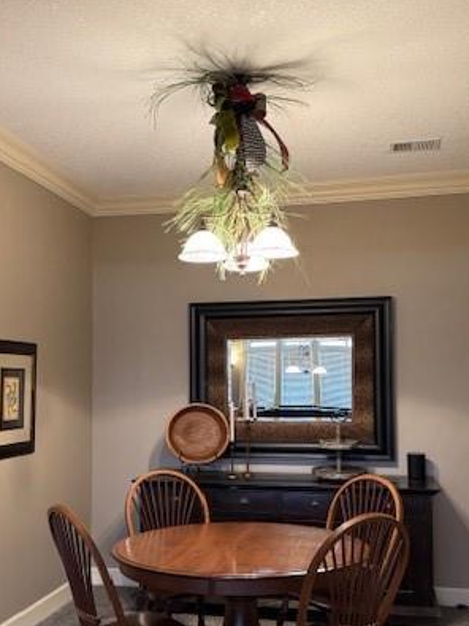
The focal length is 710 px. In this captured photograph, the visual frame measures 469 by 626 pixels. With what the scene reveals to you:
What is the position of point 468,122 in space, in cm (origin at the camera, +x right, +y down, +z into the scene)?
(119, -96, 373)

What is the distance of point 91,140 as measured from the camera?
3916mm

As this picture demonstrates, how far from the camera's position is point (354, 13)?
264cm

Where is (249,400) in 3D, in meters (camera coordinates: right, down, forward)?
(0.10, 0.59, 4.75)

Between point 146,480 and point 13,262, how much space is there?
4.69ft

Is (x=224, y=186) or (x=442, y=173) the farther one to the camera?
(x=442, y=173)

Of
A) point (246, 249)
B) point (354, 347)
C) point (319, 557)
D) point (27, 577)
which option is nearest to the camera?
point (319, 557)

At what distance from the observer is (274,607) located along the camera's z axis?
4256 millimetres

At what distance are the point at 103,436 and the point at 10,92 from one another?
8.18 ft

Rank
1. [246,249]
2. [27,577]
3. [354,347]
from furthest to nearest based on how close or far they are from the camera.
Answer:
[354,347]
[27,577]
[246,249]

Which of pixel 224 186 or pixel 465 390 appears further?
pixel 465 390

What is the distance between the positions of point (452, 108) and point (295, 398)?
2.05m

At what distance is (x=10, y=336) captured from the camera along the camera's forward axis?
3.91 metres

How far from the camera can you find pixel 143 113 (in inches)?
140

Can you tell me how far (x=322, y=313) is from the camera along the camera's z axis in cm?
473

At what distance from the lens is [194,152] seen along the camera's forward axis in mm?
4100

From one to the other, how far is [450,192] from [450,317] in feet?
2.64

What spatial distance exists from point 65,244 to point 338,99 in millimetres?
2110

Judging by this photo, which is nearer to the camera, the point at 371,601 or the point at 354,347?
the point at 371,601

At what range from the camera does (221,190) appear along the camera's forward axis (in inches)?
126

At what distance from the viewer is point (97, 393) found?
501 centimetres

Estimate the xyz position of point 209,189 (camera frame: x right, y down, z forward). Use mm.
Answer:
(-148, -736, 4330)

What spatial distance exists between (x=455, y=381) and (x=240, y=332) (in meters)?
1.44
